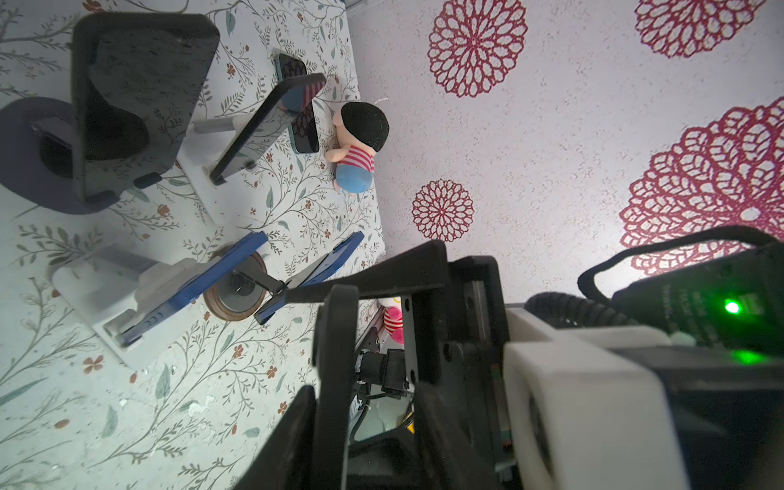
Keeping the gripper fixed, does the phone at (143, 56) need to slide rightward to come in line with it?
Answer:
yes
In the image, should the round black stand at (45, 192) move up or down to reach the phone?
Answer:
up
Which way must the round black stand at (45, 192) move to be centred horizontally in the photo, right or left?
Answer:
right
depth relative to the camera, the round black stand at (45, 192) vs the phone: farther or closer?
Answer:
farther
